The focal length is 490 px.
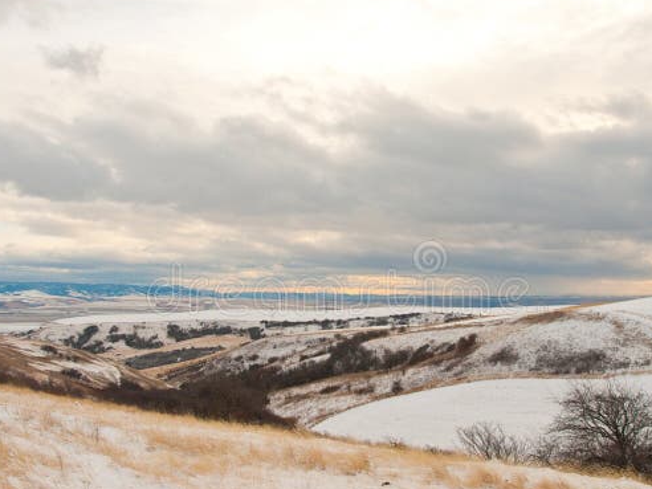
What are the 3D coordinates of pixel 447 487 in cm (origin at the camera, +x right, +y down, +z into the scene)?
(289, 578, 1114)

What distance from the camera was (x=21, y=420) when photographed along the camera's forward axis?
1282 centimetres

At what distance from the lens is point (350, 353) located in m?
73.9

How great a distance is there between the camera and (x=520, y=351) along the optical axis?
170 ft

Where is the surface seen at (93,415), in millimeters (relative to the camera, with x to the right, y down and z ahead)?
(-7686, 5773, 16374)

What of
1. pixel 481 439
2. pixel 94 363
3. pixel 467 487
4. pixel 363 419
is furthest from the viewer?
pixel 94 363

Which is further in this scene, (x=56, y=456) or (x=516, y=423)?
(x=516, y=423)

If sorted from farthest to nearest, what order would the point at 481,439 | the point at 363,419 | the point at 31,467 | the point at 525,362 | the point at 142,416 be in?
the point at 525,362, the point at 363,419, the point at 481,439, the point at 142,416, the point at 31,467

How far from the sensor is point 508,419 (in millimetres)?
31318

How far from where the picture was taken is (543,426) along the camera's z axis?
28308 mm

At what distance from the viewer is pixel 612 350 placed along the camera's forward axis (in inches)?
1820

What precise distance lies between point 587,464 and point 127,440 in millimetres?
16066

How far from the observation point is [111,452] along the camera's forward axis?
11728 millimetres

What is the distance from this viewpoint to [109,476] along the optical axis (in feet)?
32.6

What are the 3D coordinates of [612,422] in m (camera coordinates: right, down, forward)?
(11.45, 7.14, 18.63)

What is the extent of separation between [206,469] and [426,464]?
5.76m

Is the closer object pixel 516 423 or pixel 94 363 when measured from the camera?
pixel 516 423

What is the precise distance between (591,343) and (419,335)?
28.7 meters

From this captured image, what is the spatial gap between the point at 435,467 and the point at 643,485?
5.33 meters

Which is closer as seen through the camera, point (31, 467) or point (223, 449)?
point (31, 467)

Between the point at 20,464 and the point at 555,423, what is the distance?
22.6 metres

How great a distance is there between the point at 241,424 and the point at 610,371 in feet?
118

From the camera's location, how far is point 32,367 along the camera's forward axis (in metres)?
45.6
